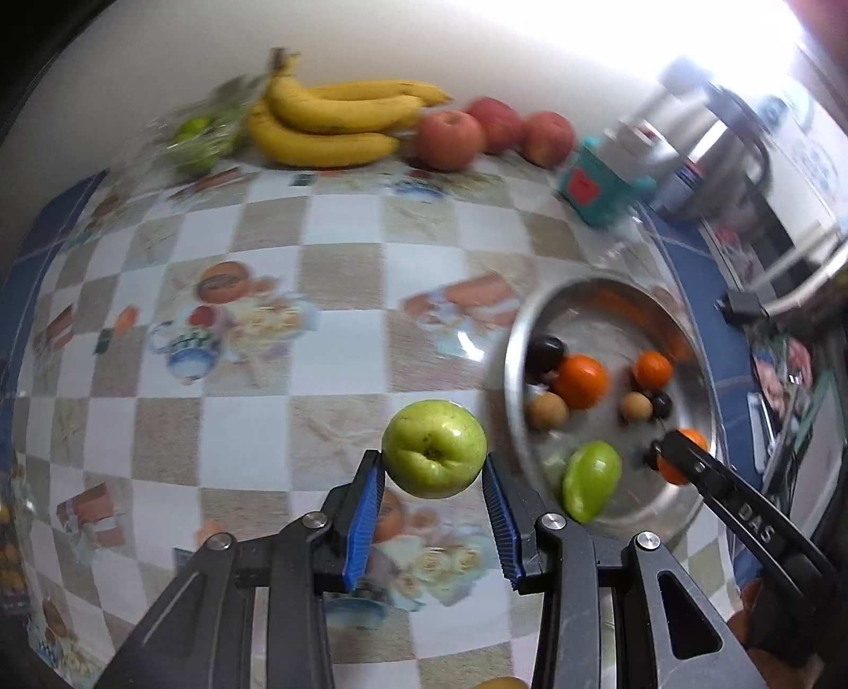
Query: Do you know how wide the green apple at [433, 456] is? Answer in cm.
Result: Approximately 3.4 centimeters
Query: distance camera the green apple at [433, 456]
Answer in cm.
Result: Approximately 9.7 centimeters
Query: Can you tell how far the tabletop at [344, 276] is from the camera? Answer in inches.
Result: Approximately 9.1 inches
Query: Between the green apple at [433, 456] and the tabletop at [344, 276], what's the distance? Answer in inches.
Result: Approximately 7.0 inches
